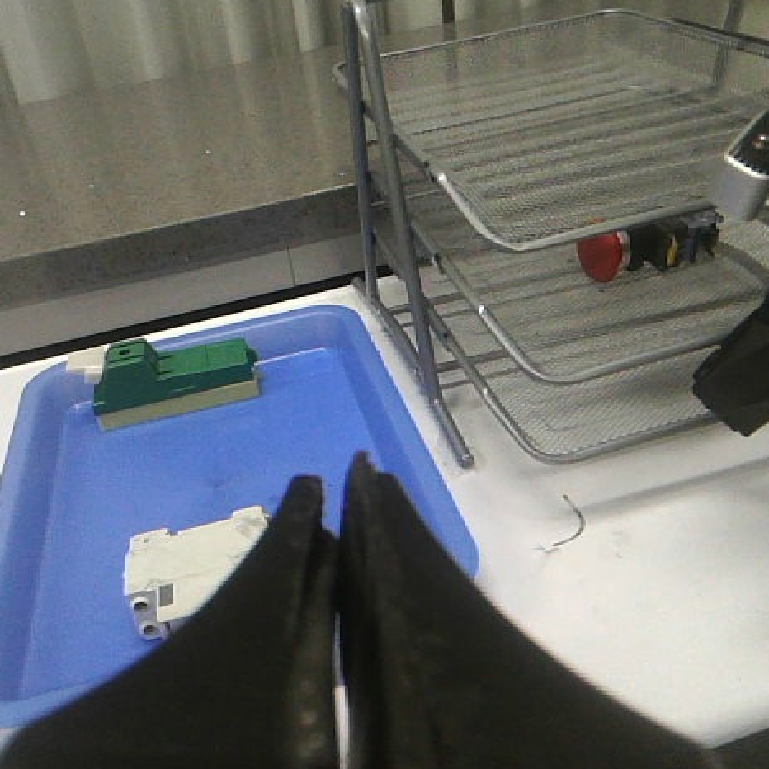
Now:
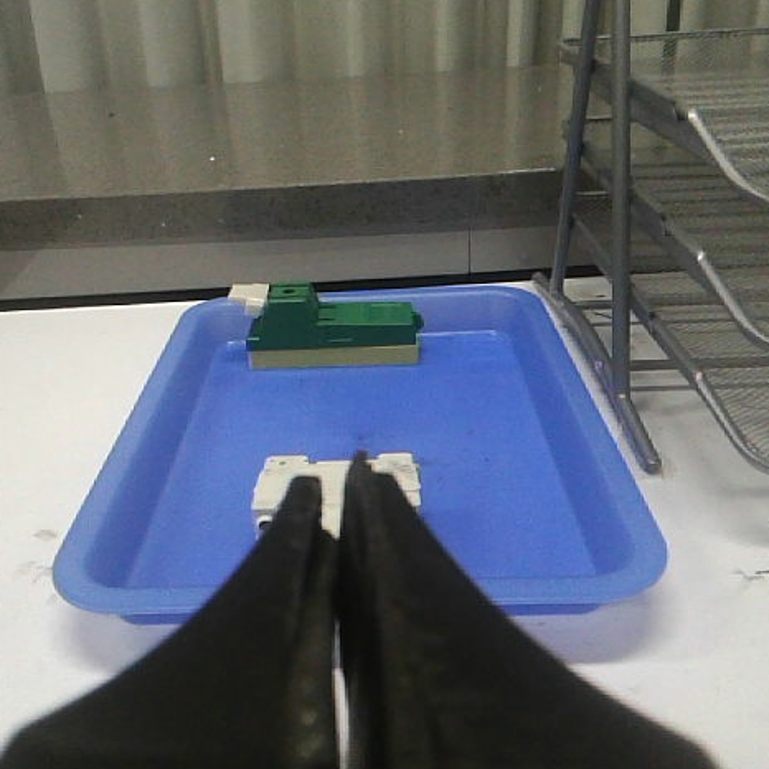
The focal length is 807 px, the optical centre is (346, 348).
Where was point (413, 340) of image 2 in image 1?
[251, 376]
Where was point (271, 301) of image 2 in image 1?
[109, 366]
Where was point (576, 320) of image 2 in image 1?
[390, 325]
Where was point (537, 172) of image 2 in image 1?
[338, 189]
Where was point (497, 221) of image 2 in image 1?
[311, 237]
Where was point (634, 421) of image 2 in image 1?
[447, 421]
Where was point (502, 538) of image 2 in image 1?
hidden
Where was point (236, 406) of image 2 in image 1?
[95, 474]
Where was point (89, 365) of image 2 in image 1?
out of view
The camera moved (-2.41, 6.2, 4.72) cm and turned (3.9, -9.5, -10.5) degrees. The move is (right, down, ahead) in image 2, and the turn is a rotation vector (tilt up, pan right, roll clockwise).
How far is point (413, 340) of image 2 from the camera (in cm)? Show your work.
Same point in image 1: (251, 376)
Lens distortion: small
Without the rotation = (251, 376) rotated by (-3.9, 9.5, 10.5) degrees = (376, 425)
Parallax in y = 425 − 340 = 85 px
Pixels from centre = 425 − 348 = 77 px
Depth = (focal length × move down − pixels from centre × move ahead) / parallax = (807 × 6.2 − 77 × 4.72) / 85 = (5003.4 − 363.44) / 85 = 4639.96 / 85 = 54.6 cm
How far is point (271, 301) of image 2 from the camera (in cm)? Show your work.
Same point in image 1: (109, 366)
Lens distortion: small
Without the rotation = (109, 366) rotated by (-3.9, 9.5, 10.5) degrees = (244, 389)
Parallax in y = 389 − 301 = 88 px
Pixels from centre = 389 − 348 = 41 px
Depth = (focal length × move down − pixels from centre × move ahead) / parallax = (807 × 6.2 − 41 × 4.72) / 88 = (5003.4 − 193.52) / 88 = 4809.88 / 88 = 54.7 cm
